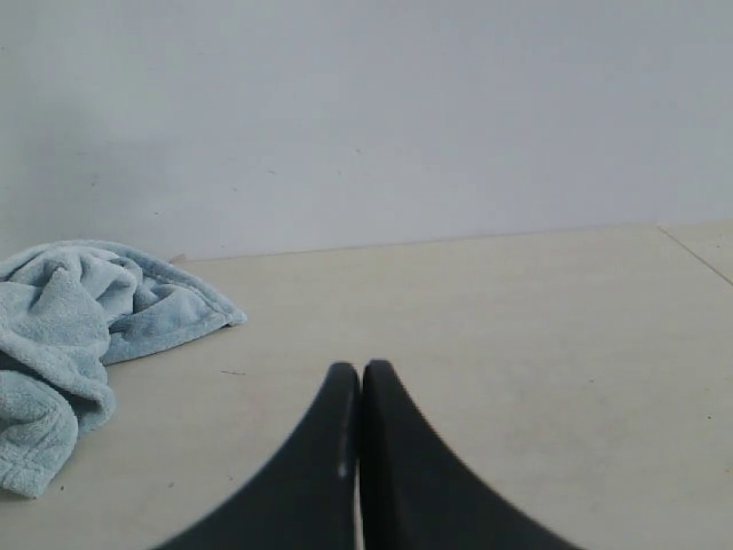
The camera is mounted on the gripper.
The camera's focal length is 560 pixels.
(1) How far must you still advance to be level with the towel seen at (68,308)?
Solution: 0.28 meters
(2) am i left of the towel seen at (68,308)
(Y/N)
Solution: N
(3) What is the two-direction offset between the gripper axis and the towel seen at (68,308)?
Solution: left 0.21 meters, down 0.11 meters
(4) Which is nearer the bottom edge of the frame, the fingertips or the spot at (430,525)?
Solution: the spot at (430,525)
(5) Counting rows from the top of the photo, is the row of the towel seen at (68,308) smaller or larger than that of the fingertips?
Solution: smaller
